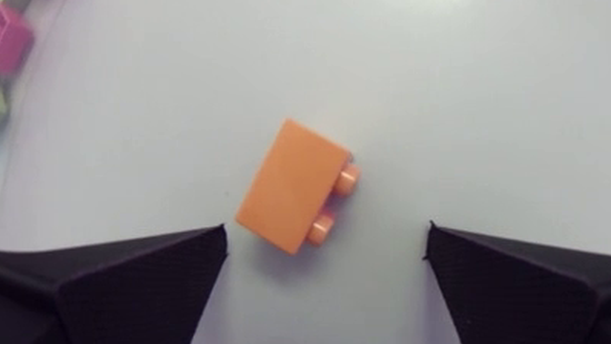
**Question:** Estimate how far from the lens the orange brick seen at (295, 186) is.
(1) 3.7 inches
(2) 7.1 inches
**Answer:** (1) 3.7 inches

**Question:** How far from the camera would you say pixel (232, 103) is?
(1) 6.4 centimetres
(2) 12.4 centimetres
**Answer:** (2) 12.4 centimetres

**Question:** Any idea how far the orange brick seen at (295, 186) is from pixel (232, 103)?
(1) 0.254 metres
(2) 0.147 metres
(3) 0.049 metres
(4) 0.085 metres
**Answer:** (3) 0.049 metres

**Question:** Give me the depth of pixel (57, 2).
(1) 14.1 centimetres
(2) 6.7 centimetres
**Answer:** (1) 14.1 centimetres

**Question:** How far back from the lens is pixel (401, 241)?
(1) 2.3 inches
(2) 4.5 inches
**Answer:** (2) 4.5 inches

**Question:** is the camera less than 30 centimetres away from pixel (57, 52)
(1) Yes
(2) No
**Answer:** (1) Yes

